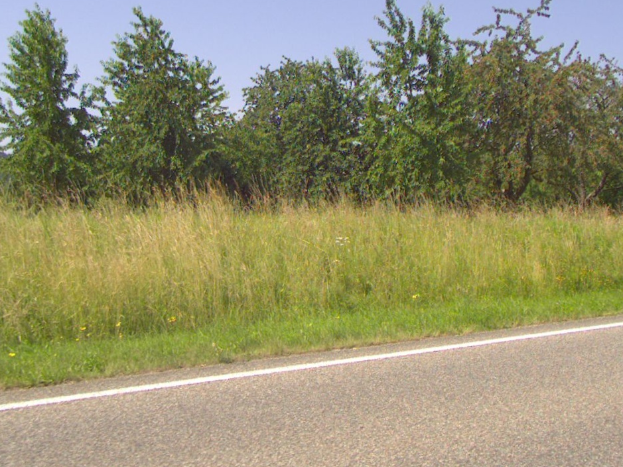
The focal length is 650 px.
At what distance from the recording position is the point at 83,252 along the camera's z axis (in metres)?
7.71

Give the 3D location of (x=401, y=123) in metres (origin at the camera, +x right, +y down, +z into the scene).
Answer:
(2.85, -3.44, 21.64)

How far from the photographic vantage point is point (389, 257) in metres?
11.8

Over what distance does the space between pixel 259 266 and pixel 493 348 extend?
150 inches

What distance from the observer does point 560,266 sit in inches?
548

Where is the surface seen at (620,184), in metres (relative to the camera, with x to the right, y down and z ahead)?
(18.17, -2.84, 41.56)

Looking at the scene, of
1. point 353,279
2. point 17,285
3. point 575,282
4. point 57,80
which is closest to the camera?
point 17,285

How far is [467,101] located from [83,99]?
1373cm

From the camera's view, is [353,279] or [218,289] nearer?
[218,289]

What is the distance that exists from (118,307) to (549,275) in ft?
29.3

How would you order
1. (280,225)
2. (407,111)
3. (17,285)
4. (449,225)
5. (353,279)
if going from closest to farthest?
1. (17,285)
2. (353,279)
3. (280,225)
4. (449,225)
5. (407,111)

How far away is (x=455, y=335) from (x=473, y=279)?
448 cm

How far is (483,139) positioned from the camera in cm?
2847

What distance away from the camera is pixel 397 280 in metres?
11.2

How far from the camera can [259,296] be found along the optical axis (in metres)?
9.37

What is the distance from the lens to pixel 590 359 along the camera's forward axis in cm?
698

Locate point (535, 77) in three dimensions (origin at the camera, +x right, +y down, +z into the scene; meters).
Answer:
(9.00, -6.12, 27.80)

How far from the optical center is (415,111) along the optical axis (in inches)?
925

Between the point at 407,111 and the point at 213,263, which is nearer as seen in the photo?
the point at 213,263

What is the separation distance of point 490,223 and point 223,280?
8.53m

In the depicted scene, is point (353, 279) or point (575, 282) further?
point (575, 282)

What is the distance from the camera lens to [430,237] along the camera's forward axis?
1243 cm

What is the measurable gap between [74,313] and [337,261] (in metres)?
4.80
